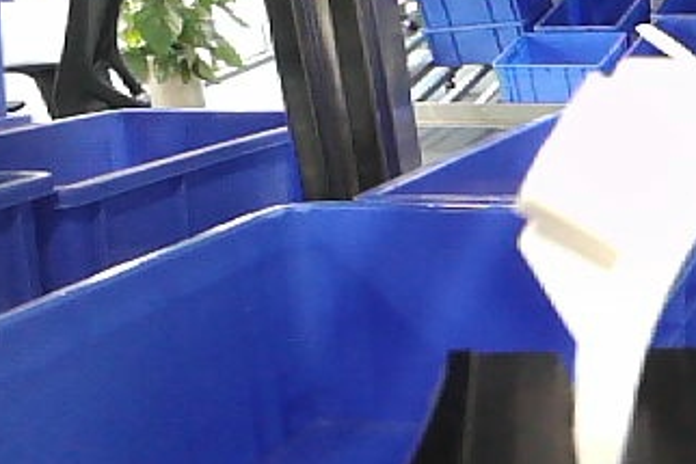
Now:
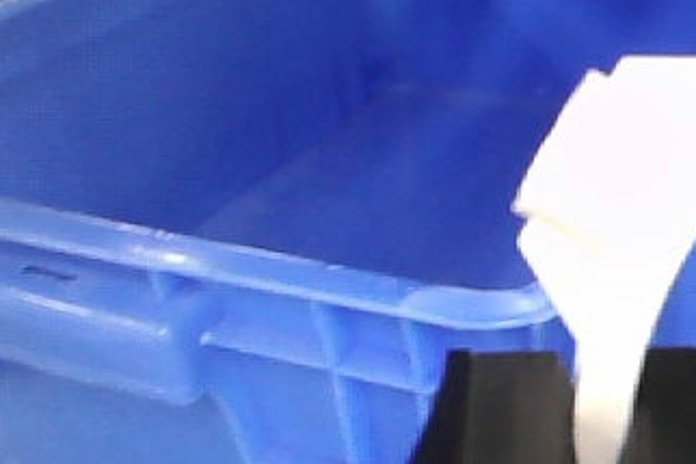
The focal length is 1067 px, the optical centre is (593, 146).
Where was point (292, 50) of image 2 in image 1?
[214, 386]
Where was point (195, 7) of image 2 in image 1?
[120, 343]
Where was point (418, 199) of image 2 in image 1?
out of view
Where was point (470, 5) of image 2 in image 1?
[392, 334]
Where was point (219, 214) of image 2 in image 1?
out of view
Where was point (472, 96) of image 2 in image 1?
[394, 425]
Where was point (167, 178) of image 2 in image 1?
out of view
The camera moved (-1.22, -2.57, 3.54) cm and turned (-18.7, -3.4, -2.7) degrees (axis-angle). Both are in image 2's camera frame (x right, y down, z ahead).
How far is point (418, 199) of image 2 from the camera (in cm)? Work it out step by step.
Match in image 1: out of view, so can't triangulate
Estimated depth: about 61.7 cm
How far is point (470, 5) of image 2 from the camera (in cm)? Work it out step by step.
Match in image 1: (392, 334)
Lens distortion: small
Without the rotation = (392, 334) rotated by (18.7, 3.4, 2.7) degrees = (458, -26)
Disparity in y = -26 - 5 = -31 px
Pixels from centre = -26 - 146 = -172 px
Depth = (focal length * move down - pixels from centre * move ahead) / disparity = (1067 * (-2.57) - (-172) * 3.54) / (-31) = (-2742.19 - (-608.88)) / (-31) = -2133.31 / (-31) = 68.8 cm
